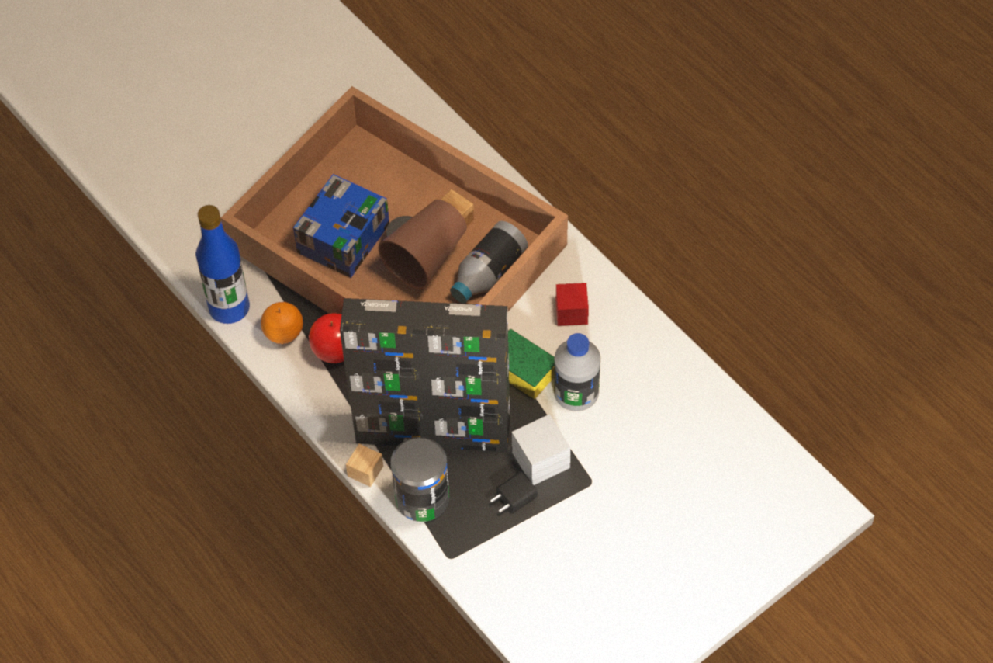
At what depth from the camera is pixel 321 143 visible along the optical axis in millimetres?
3192

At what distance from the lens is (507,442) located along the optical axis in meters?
2.94

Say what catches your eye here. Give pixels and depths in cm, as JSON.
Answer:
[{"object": "block", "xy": [541, 449], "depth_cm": 288.7}, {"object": "box", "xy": [341, 225], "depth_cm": 307.6}]

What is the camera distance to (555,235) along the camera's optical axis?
3.07m

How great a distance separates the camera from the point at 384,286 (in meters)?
3.10

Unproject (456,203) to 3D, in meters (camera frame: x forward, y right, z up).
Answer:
(3.123, -0.058, 0.186)

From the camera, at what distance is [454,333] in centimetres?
270.9

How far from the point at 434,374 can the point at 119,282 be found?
4.848 feet

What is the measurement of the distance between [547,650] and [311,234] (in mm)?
702

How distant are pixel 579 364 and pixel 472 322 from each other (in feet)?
0.79

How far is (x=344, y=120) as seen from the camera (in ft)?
10.55

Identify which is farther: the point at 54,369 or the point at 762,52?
the point at 762,52

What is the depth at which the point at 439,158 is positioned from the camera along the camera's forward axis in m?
3.17

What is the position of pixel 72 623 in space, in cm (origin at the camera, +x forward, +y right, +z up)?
(373.4, -74.0, -51.0)

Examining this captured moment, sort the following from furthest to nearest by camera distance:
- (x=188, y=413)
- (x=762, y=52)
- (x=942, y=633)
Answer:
(x=762, y=52) → (x=188, y=413) → (x=942, y=633)

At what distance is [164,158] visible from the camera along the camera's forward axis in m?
3.23

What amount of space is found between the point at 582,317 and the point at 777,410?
39.12 inches

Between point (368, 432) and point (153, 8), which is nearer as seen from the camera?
point (368, 432)
